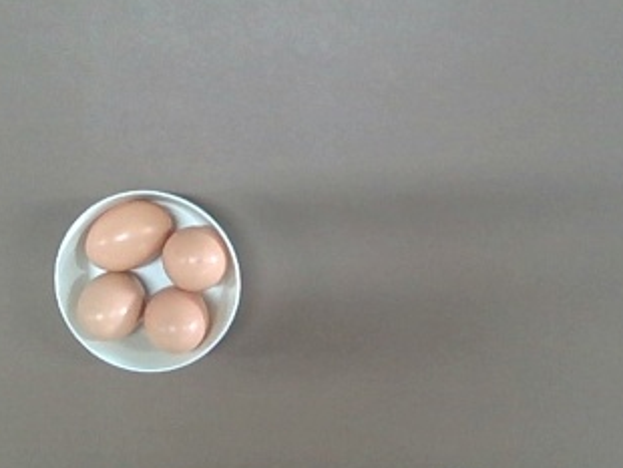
Hey, how wide's the egg bowl?
Answer:
About 0.122m
How much distance separates the camera from the egg bowl?
Answer:
About 0.511m
